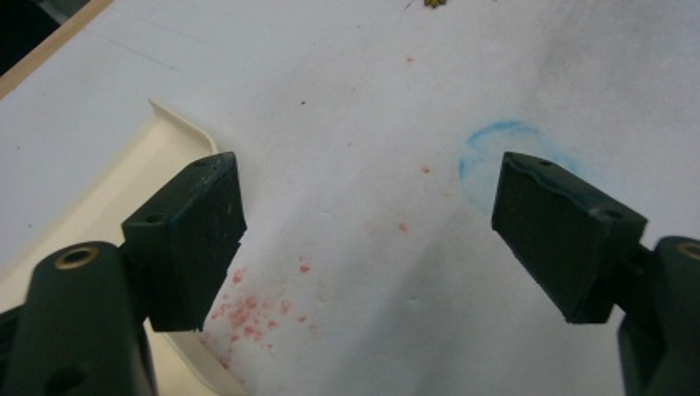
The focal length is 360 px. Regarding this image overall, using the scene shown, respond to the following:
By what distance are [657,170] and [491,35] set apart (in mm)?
101

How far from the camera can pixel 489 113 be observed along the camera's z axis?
0.544ft

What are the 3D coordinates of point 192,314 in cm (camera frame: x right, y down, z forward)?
(-3.5, 2.6, 7.9)

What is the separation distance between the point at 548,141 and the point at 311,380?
0.136 metres

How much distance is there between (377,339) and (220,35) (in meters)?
0.237

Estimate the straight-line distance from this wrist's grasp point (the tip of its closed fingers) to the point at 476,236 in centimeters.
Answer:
6.0

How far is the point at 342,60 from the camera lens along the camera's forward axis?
21.1 cm

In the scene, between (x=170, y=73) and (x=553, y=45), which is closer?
(x=553, y=45)

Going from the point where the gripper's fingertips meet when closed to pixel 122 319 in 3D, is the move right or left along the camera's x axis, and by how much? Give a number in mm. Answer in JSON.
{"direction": "left", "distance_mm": 41}

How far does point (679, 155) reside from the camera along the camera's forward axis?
0.134 metres

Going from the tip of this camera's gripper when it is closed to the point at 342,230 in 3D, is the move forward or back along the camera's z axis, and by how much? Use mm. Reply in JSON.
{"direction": "forward", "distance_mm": 51}

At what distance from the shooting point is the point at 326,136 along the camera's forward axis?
18.7 cm

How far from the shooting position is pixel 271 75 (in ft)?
0.728

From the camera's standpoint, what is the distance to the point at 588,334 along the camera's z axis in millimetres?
116

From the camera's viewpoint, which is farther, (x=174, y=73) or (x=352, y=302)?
(x=174, y=73)

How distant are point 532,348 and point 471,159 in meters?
0.078

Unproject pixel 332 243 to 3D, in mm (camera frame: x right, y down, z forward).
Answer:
(-8, 20, 157)

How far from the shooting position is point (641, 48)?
0.160 m

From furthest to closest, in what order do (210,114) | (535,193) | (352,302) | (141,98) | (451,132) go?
(141,98), (210,114), (451,132), (352,302), (535,193)

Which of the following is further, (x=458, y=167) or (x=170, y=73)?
(x=170, y=73)

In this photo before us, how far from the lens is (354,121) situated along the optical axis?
186 millimetres

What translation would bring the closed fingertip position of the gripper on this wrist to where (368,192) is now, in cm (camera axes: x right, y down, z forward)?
(0.4, 0.2, 5.6)

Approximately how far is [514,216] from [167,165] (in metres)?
0.187

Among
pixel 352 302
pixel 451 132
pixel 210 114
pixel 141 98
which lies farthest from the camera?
pixel 141 98

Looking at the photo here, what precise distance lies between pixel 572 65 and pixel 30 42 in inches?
69.90

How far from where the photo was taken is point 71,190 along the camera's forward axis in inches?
8.80

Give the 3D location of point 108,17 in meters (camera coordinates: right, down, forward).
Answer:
(-0.222, -0.166, 0.325)
